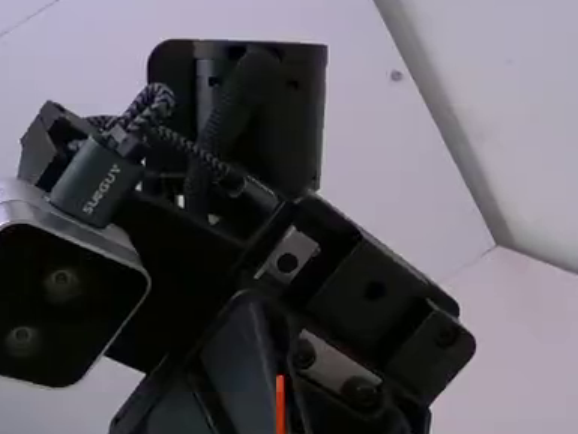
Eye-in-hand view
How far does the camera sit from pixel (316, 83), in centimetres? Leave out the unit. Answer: 22.1
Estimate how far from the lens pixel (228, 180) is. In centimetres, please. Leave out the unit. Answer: 20.4
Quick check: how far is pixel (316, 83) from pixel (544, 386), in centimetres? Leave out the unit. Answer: 49.1
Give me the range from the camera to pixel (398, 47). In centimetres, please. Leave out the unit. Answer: 83.9
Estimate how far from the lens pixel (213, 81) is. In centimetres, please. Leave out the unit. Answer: 22.1
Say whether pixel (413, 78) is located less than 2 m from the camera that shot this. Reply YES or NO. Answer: YES.
